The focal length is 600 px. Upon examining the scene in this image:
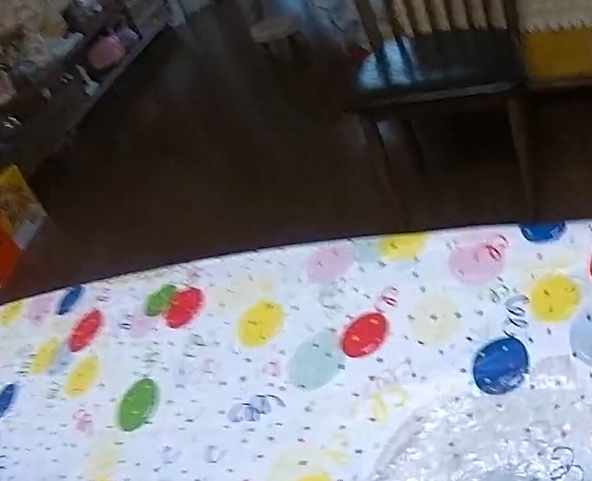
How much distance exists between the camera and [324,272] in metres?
0.493

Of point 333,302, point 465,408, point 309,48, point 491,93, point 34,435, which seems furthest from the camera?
point 309,48

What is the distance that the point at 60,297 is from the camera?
0.646 meters

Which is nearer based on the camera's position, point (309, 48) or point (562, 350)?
point (562, 350)

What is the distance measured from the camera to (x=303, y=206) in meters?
1.877

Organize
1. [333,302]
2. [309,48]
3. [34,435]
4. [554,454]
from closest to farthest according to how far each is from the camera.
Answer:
[554,454] → [333,302] → [34,435] → [309,48]

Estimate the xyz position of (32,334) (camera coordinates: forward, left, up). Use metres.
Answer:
(0.619, 0.297, -0.091)

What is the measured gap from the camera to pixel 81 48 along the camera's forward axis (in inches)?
132.04

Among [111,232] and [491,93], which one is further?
[111,232]

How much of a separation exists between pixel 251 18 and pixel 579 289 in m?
3.633

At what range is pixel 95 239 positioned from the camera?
7.551 ft

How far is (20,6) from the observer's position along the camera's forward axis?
2999 mm

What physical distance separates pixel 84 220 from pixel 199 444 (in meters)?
2.232

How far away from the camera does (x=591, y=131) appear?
1.595 meters

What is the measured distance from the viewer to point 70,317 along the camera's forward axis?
0.607 metres

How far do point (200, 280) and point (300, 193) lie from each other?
4.609 ft

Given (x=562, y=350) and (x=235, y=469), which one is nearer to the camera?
(x=562, y=350)

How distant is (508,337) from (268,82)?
8.271ft

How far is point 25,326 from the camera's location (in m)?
0.639

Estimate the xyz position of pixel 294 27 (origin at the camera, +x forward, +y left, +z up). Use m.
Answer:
(2.921, 0.036, 1.091)

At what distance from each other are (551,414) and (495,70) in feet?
3.698

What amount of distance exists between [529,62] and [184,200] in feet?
4.240

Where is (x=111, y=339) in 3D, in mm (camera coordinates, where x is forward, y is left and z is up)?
(546, 177, -87)
